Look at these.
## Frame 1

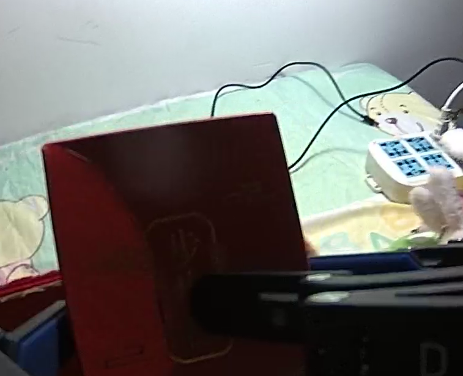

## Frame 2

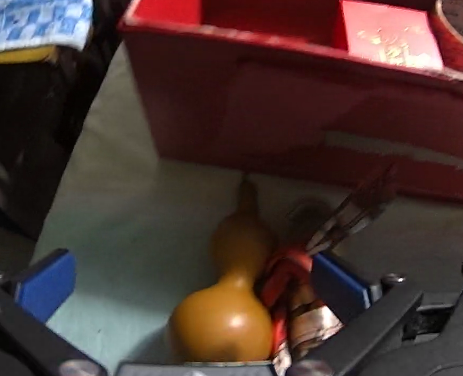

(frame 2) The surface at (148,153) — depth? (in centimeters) It's roughly 28.0 centimeters from the lens.
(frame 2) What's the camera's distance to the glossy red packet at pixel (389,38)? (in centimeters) It's roughly 26.8 centimeters from the lens.
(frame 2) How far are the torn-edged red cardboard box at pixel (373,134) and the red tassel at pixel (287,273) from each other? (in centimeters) Roughly 8.7 centimeters in a straight line.
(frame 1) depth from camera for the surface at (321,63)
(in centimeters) I'd estimate 74.0 centimeters.
